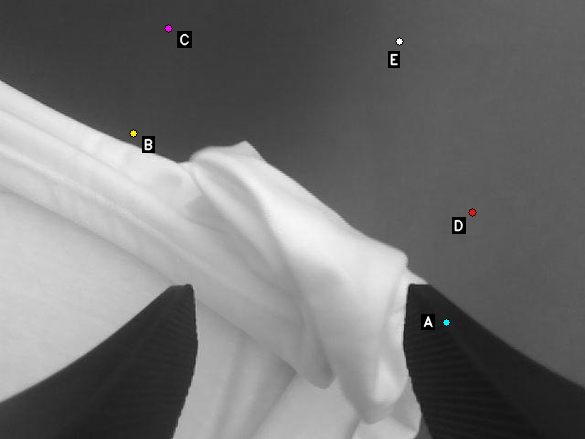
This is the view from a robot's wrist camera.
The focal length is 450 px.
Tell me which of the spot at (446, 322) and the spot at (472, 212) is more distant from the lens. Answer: spot at (472, 212)
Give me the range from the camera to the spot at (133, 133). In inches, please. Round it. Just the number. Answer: 11
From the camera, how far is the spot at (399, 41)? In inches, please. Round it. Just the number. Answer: 11
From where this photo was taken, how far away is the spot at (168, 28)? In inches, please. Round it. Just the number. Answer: 12
